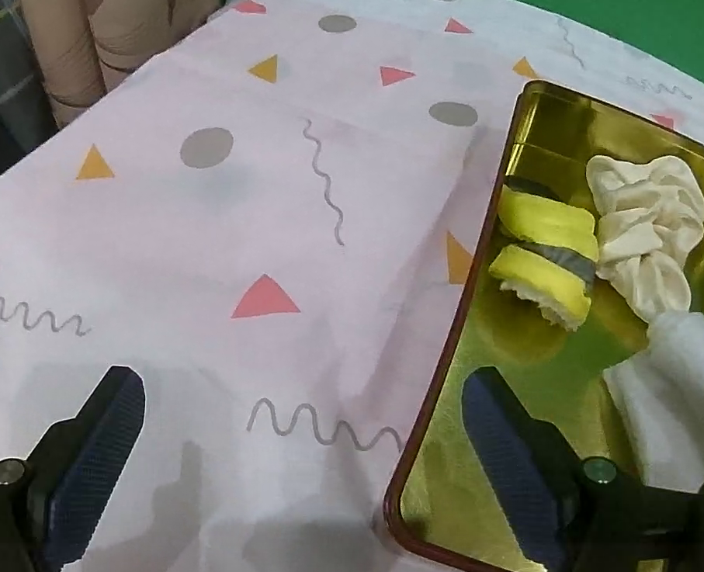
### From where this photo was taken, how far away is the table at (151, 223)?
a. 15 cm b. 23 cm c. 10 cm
b

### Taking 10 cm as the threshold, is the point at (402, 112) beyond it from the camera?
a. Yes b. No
a

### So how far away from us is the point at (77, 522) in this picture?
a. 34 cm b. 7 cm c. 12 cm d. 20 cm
b

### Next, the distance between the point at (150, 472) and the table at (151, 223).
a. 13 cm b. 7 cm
a

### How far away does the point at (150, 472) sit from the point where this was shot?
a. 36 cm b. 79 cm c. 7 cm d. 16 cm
d

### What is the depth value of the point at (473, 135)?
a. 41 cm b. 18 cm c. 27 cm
c

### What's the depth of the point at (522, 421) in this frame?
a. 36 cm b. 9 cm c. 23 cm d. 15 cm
b

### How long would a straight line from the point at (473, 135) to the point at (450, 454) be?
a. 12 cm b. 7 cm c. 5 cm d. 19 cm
d

